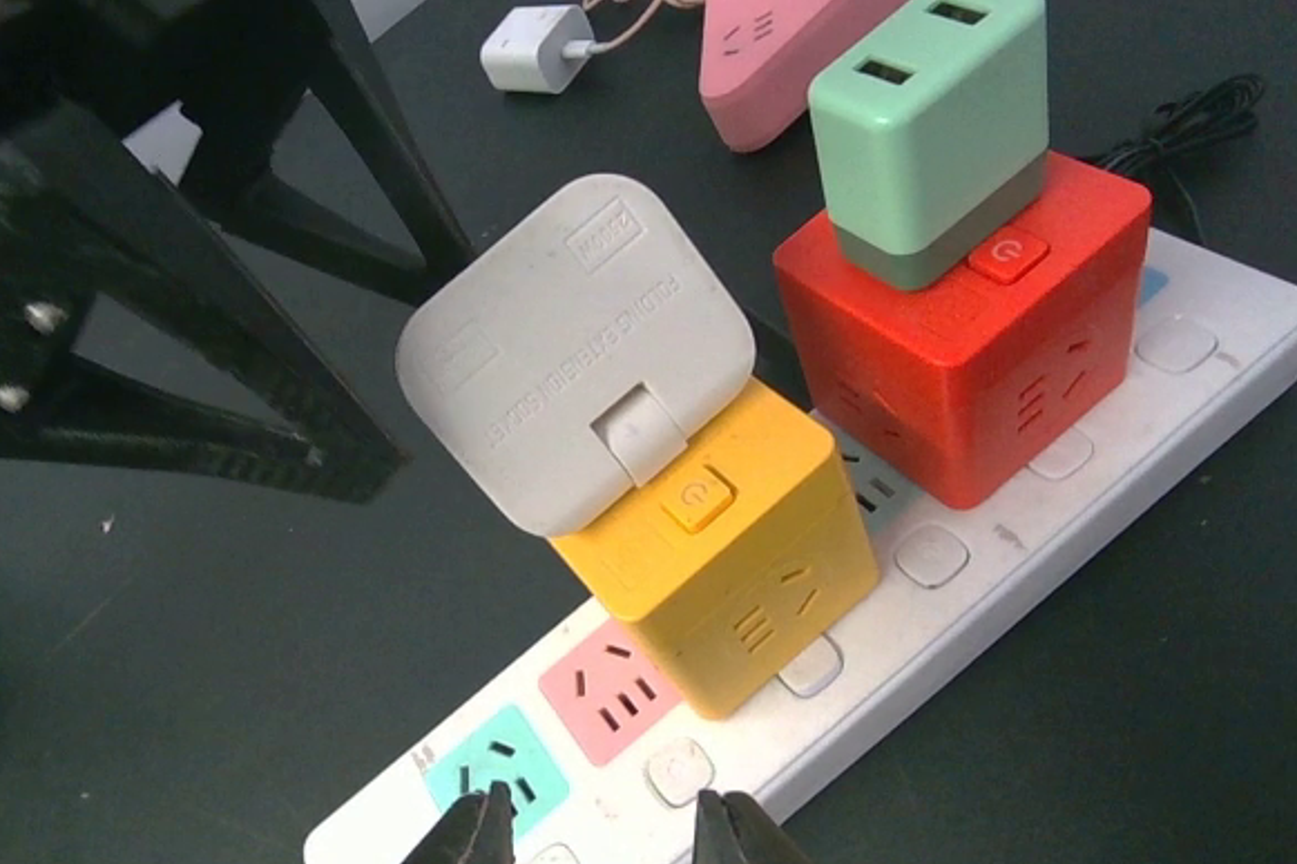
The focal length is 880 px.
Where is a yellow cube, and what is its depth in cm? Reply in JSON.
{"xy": [733, 565], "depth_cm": 18.0}
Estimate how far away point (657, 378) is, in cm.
17.9
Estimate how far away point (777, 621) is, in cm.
20.3
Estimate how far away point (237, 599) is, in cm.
35.9
